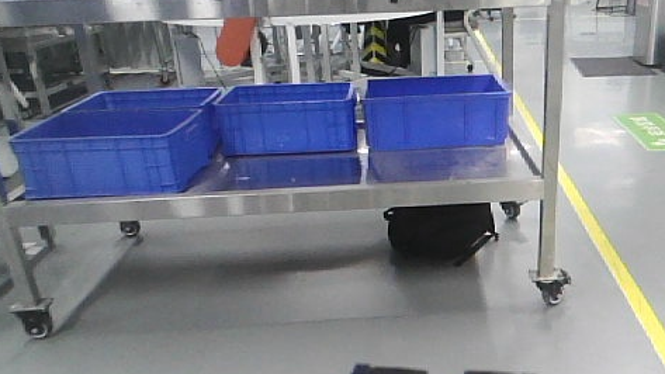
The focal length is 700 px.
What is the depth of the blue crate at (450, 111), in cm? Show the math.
Actual size ≈ 43.6 cm
Endpoints: (366, 115), (509, 109)
Apparent size = √((509 − 366)² + (115 − 109)²) = 143 px
Distance = focal length × actual size ÷ apparent size = 700 × 43.6 ÷ 143 = 213.4 cm
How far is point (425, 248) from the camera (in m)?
2.271
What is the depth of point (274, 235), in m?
2.509
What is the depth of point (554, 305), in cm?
198.6
